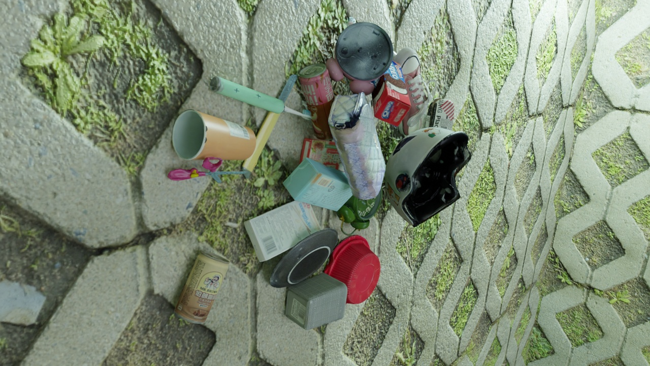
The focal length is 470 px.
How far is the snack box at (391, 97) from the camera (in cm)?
98.2
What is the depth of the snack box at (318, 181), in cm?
97.0
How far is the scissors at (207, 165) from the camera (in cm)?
76.0
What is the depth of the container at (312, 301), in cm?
105.7
